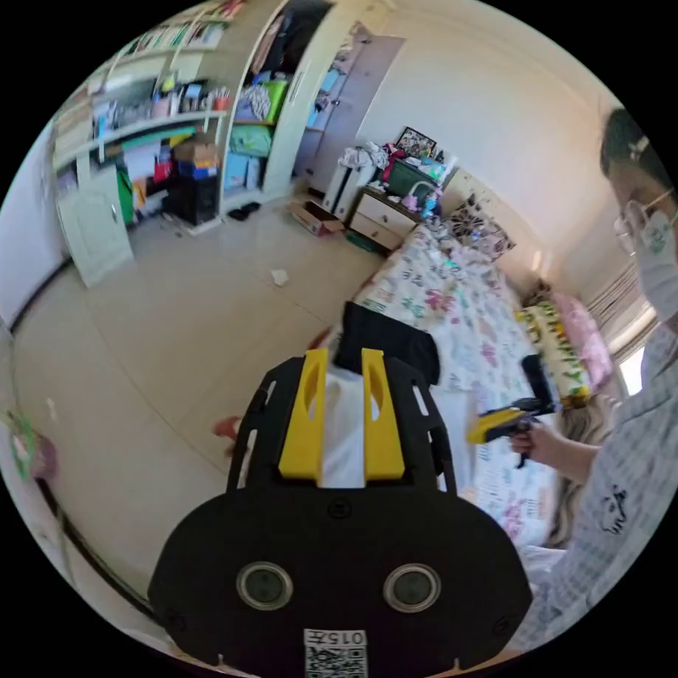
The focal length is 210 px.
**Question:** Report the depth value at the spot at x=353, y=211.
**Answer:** In this image, the depth of the spot at x=353, y=211 is roughly 71.6 inches.

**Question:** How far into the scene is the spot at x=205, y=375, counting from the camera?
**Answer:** Measured from the camera, the spot at x=205, y=375 is 36.7 inches away.

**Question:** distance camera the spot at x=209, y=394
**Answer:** Along the camera's viewing axis, the spot at x=209, y=394 is 35.2 inches out.

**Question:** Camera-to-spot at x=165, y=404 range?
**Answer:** From the viewpoint of this photo, the spot at x=165, y=404 is 31.0 inches away.

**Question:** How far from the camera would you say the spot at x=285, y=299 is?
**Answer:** The camera's distance to the spot at x=285, y=299 comes out to 52.7 inches.

